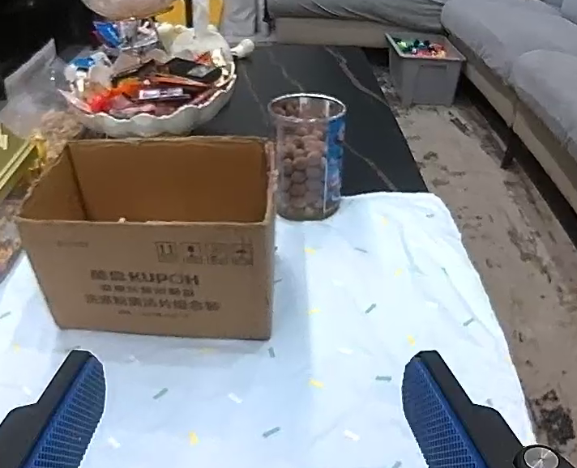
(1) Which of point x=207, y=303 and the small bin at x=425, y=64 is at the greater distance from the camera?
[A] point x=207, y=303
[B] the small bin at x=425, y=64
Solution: [B] the small bin at x=425, y=64
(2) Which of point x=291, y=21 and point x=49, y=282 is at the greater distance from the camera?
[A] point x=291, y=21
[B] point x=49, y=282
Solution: [A] point x=291, y=21
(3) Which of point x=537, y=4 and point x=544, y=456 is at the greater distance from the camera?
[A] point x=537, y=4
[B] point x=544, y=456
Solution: [A] point x=537, y=4
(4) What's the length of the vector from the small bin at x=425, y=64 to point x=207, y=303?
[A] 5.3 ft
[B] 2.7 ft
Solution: [A] 5.3 ft
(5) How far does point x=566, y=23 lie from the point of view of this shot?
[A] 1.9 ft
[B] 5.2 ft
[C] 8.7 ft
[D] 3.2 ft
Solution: [B] 5.2 ft
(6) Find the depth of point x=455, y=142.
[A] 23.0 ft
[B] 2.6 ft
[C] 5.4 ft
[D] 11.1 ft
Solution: [C] 5.4 ft
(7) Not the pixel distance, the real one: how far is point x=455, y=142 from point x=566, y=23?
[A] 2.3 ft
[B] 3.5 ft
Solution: [A] 2.3 ft
